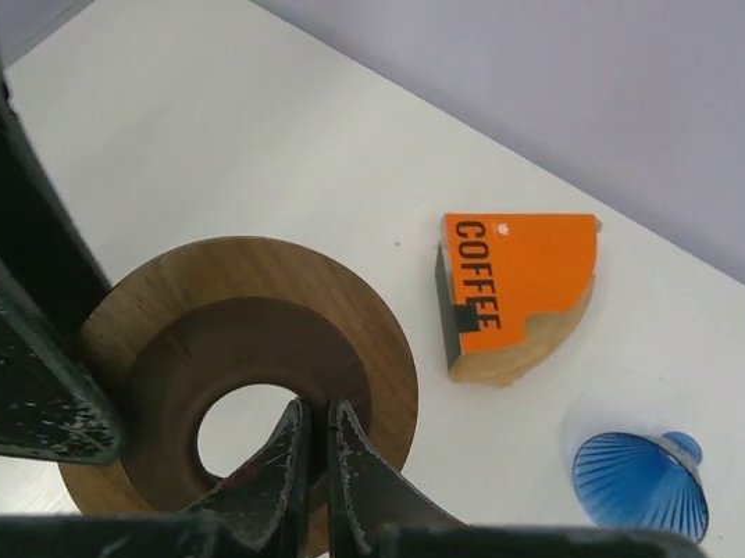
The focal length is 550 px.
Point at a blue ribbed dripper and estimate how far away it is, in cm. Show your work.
Pixel: (641, 480)
Endpoints: (574, 487), (702, 487)
Size in pixels = 702 − 574 = 128 px
True size ≈ 9.7 cm
Distance = focal length × true size ÷ size in pixels = 550 × 9.7 ÷ 128 = 41.7 cm
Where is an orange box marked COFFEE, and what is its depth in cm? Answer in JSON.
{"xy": [510, 285], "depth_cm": 42.6}
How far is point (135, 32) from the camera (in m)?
0.575
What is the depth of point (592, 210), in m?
0.527
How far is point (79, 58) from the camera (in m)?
0.557
